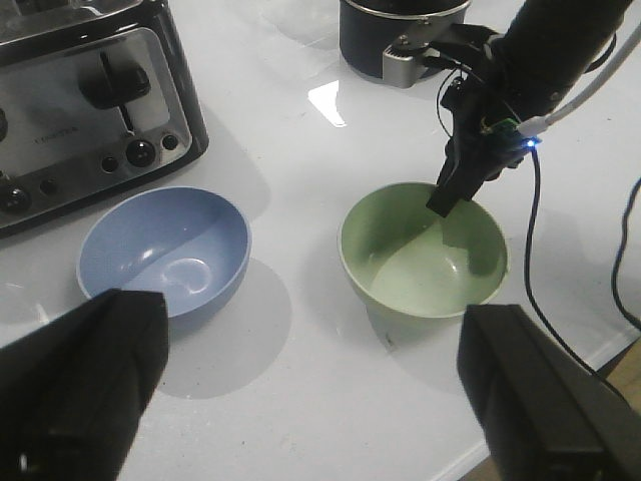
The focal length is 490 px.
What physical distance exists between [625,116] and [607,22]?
0.347 m

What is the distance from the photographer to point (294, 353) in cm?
39.1

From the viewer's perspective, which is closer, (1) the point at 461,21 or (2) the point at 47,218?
(2) the point at 47,218

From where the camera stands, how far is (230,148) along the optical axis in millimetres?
557

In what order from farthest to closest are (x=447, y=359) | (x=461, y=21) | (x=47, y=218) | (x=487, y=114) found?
(x=461, y=21), (x=47, y=218), (x=447, y=359), (x=487, y=114)

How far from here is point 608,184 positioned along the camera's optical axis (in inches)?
20.12

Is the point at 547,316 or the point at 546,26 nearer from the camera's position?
the point at 546,26

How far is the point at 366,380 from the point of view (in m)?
0.375

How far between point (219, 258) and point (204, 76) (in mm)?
313

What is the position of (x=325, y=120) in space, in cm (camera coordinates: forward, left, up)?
(58.7, -0.4, 11.7)

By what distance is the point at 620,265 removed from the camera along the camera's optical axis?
445mm

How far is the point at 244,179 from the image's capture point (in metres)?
0.523

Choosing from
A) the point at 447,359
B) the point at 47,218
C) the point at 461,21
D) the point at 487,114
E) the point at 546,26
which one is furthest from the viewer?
the point at 461,21

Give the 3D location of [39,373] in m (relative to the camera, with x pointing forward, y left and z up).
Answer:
(0.075, 0.043, -0.024)

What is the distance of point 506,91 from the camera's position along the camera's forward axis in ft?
1.100

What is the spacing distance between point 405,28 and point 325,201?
23.8 centimetres

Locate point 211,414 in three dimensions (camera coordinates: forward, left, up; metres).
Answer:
(0.361, 0.080, -0.143)

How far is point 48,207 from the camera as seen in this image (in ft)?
1.497

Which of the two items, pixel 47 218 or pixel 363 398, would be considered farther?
pixel 47 218

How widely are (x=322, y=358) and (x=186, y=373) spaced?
4.14 inches

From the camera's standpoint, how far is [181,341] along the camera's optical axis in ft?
1.311

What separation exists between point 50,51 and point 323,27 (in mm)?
437

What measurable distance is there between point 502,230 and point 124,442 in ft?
1.162
